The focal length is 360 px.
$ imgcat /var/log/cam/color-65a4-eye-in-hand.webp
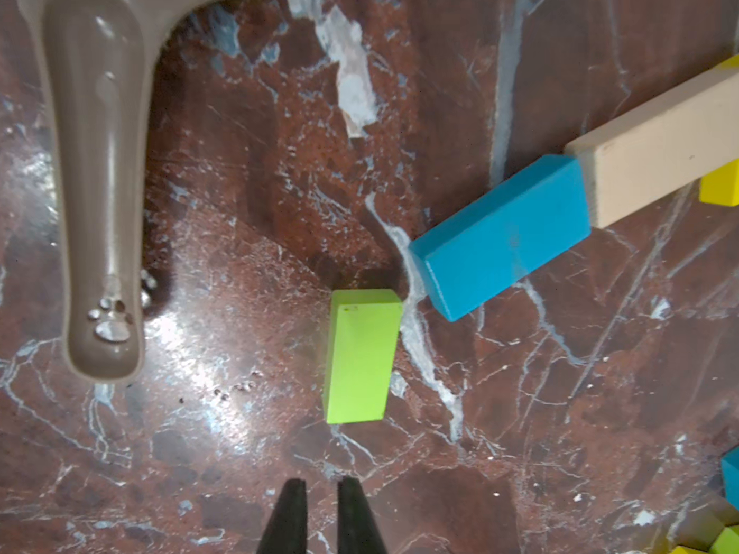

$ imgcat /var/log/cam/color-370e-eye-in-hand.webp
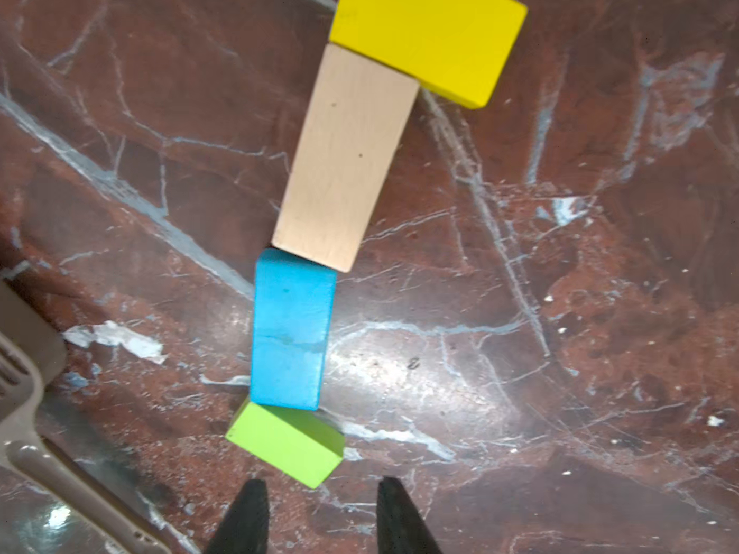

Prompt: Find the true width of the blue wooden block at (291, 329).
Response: 2.9 centimetres

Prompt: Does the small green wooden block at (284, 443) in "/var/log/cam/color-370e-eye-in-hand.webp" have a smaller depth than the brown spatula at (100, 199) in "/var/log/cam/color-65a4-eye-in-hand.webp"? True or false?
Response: false

